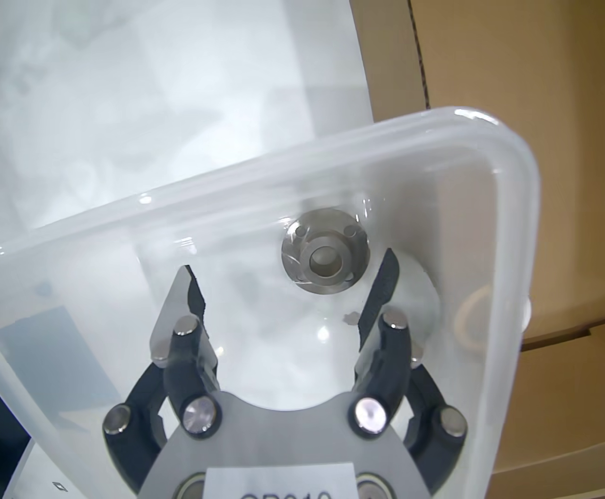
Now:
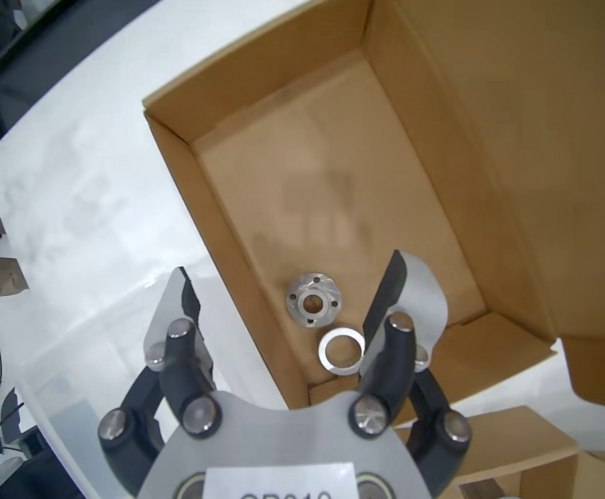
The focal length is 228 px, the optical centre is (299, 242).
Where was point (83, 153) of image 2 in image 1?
out of view
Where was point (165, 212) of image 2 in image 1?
[239, 34]
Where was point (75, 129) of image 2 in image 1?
out of view
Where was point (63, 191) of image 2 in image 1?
out of view
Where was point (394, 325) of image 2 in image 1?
on the gripper
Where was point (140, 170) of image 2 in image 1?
out of view
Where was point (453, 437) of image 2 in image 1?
on the gripper
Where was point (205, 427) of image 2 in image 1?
on the gripper
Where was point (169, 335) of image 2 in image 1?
on the gripper
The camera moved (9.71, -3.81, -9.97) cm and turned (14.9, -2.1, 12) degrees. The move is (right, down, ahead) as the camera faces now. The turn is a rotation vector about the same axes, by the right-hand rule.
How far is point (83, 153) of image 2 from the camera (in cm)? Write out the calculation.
In image 1: out of view, so can't triangulate
Estimated depth: about 25.0 cm
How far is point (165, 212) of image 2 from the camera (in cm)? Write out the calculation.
In image 1: (239, 34)
Lens distortion: too large to triangulate
Estimated depth: about 24.2 cm
